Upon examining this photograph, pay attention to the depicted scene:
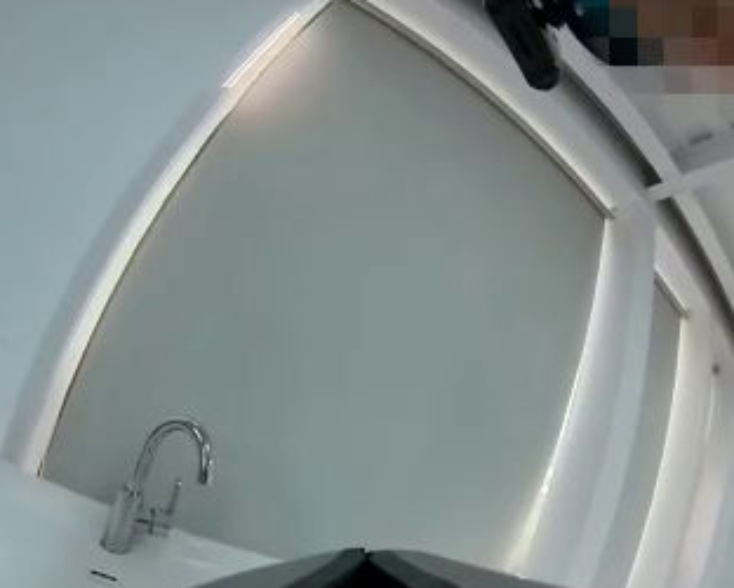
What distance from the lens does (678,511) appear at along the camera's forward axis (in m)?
1.37

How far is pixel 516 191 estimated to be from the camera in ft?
4.58

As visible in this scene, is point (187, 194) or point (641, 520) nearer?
point (187, 194)

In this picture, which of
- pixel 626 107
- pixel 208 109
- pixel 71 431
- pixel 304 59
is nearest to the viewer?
pixel 71 431

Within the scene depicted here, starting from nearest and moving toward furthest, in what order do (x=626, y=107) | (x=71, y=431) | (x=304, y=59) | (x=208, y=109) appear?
(x=71, y=431), (x=208, y=109), (x=304, y=59), (x=626, y=107)

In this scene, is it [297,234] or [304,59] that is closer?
[297,234]

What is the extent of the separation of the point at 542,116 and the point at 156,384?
1.78 m

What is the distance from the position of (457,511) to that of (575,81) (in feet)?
6.31

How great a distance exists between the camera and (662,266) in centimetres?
183.0

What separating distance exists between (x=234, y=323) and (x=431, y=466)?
0.70m

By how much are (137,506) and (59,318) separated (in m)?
0.38

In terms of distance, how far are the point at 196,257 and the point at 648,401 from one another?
2.20 meters

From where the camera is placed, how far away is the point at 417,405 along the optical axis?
0.98m

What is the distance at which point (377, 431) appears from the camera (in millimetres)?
911

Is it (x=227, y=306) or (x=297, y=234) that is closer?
(x=227, y=306)

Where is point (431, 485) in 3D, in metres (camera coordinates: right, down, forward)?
(0.200, 0.570, 0.948)

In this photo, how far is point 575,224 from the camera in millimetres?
1559

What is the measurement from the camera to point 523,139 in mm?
1514

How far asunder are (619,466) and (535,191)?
118.7 centimetres

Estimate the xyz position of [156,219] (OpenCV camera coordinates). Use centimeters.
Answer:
(-50.5, -19.9, 80.7)

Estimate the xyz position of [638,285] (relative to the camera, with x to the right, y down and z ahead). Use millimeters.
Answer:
(1246, -95, 1437)

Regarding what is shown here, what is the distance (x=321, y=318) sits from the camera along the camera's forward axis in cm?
91.8

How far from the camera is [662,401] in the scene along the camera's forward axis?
1686 mm
